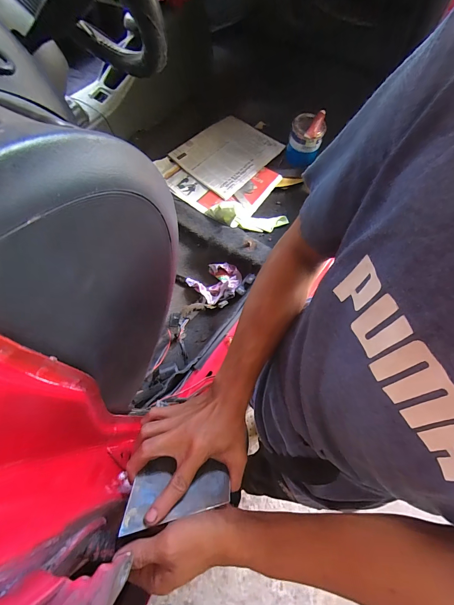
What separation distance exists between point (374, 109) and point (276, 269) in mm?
173

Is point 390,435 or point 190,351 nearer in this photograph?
point 390,435

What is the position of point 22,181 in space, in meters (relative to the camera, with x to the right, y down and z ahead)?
(-0.096, -0.057, 0.134)

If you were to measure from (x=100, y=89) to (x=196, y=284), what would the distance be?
2.152 ft

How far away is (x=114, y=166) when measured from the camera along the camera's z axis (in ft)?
0.59

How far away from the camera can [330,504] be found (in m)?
0.38

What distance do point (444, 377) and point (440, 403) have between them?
0.02 m

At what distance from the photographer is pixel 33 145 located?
13.5 centimetres

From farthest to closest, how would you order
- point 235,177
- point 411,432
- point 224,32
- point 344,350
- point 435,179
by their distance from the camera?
point 224,32, point 235,177, point 344,350, point 411,432, point 435,179

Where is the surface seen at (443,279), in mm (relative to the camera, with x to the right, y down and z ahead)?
(129, -14, 170)

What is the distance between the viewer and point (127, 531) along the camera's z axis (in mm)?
257

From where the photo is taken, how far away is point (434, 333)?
18.2 centimetres

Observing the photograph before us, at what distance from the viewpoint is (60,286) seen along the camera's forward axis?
176 mm

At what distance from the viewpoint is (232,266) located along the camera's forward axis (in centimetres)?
80.6

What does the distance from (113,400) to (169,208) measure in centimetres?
26.3

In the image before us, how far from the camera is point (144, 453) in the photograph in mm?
289

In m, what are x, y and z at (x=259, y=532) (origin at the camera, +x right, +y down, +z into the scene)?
(0.031, 0.214, 0.266)

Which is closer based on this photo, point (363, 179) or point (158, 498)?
point (363, 179)

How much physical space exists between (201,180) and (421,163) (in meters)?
0.91

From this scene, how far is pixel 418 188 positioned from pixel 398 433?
0.18 metres

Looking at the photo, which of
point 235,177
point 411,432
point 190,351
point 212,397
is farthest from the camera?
point 235,177

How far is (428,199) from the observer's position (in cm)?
17.2

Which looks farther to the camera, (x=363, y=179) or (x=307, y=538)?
(x=307, y=538)
